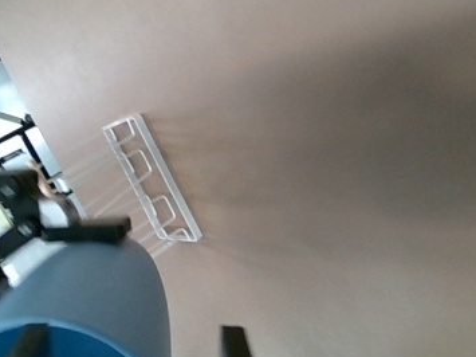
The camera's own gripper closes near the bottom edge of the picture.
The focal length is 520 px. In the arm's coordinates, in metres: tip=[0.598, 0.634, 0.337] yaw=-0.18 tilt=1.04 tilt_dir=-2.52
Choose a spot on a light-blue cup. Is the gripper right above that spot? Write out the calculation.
Light-blue cup: pixel (97, 294)
Where the gripper would land: (143, 346)
Offset right in the image ≈ -0.024 m
Offset up in the image ≈ 0.003 m
Image right, in the arm's axes = (cos(yaw), sin(yaw)) = (cos(-0.18), sin(-0.18)) = (0.984, -0.179)
Image up, in the arm's axes = (-sin(yaw), cos(yaw)) = (0.179, 0.984)
Move = offset right × image right + offset up × image up = -0.024 × (0.984, -0.179) + 0.003 × (0.179, 0.984) = (-0.023, 0.007) m
Target = tip + move = (0.598, 0.634) + (-0.023, 0.007) = (0.575, 0.641) m
Distance to move = √((-0.023)² + 0.007²) = 0.024 m
Lined up (within 0.02 m)? 0.024 ≥ 0.02, so no
